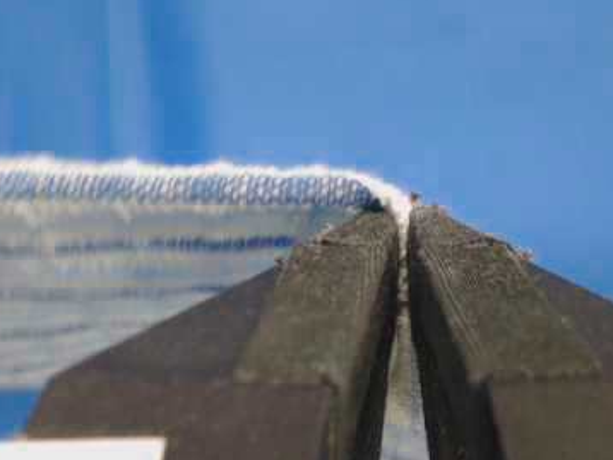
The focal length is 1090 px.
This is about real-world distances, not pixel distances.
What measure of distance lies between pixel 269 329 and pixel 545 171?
0.271 metres

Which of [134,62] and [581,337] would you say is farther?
[134,62]

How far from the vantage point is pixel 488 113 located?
1.177 feet

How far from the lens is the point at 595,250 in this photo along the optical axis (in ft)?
1.125

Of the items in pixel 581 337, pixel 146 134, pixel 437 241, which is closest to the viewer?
pixel 581 337

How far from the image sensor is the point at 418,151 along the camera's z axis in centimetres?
35.2

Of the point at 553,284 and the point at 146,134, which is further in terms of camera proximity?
the point at 146,134

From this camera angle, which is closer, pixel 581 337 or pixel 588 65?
pixel 581 337

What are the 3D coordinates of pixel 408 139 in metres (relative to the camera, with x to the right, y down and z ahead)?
(0.033, -0.030, 0.353)

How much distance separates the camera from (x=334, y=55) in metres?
0.363

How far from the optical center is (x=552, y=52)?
369 mm

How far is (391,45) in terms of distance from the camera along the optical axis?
36.6cm

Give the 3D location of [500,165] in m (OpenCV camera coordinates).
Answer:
(0.063, -0.021, 0.352)

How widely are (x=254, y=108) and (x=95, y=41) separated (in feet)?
0.186

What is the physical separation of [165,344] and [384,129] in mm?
268

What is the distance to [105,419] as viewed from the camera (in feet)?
0.256

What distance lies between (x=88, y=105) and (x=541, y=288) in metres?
0.265

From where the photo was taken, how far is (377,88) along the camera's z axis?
359 mm

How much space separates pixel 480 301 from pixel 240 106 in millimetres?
257

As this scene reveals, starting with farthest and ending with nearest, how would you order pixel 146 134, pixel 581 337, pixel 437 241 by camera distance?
pixel 146 134 > pixel 437 241 > pixel 581 337

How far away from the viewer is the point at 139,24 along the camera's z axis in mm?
361

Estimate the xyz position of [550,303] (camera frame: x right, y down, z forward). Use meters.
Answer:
(0.023, 0.007, 0.101)

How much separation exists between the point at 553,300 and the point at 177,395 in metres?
0.039
